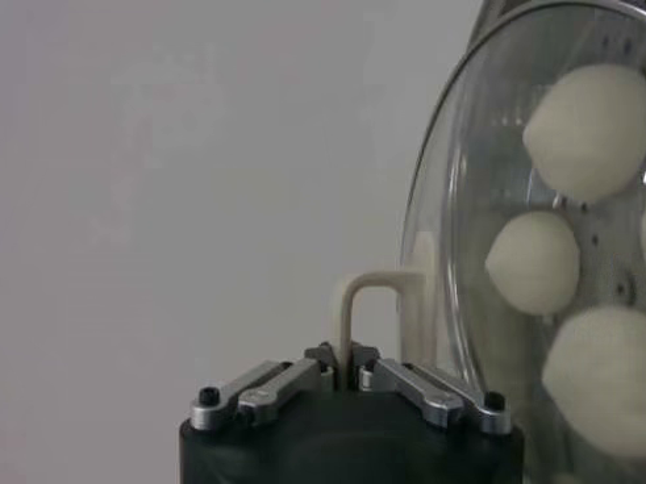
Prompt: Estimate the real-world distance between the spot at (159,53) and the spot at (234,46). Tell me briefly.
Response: Estimated: 9.9 cm.

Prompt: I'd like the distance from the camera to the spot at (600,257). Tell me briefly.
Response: It's about 27.3 cm away.

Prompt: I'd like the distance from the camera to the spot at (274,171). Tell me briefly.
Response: 56.2 cm from the camera.

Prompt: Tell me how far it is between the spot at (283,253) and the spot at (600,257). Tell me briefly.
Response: Close to 35.8 cm.

